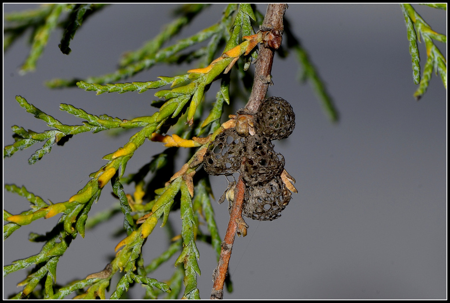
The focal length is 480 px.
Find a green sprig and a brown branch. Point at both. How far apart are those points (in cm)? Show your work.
Green sprig: at (431, 49), depth ≈ 6.8 cm
Brown branch: at (253, 105), depth ≈ 6.7 cm
Offset across the image ≈ 2.7 cm
Depth offset = 6.8 - 6.7 = 0.1 cm
Straight-line distance = sqrt(offset across the image^2 + depth offset^2) = sqrt(2.7^2 + 0.1^2) = 2.7 cm
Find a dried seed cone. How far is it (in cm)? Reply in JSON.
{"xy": [260, 161], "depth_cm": 6.4}
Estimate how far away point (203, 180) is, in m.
0.084
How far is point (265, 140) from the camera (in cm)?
6.5
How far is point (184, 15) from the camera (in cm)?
8.5
